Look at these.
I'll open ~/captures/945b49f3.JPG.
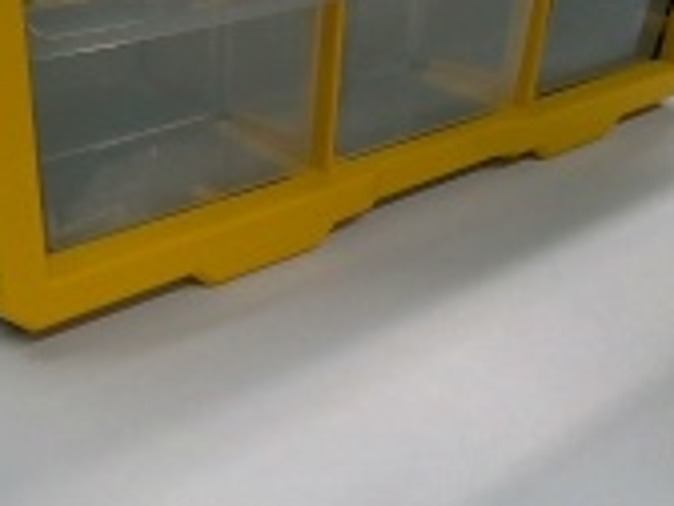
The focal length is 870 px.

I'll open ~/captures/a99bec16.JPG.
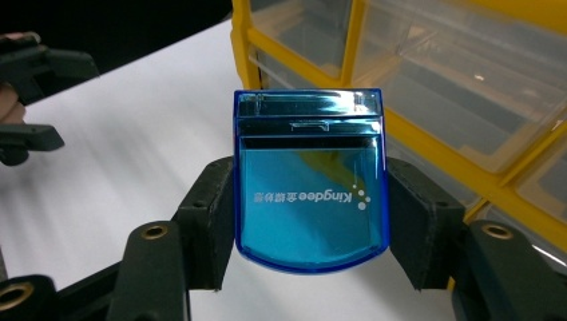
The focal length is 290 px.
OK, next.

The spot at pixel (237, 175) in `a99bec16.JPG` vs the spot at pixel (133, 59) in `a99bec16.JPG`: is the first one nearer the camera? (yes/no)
Yes.

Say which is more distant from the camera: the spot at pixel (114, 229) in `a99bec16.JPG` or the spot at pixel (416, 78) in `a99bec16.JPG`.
The spot at pixel (114, 229) in `a99bec16.JPG`.

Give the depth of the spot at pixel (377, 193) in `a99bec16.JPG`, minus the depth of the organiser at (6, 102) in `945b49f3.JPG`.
-12.8 cm.

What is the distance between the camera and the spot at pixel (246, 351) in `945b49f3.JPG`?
27.1 cm.

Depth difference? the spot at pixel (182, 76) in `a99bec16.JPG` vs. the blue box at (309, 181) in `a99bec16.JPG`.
35.0 cm.

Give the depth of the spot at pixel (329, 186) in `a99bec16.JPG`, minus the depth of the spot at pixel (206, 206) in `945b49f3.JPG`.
-20.8 cm.

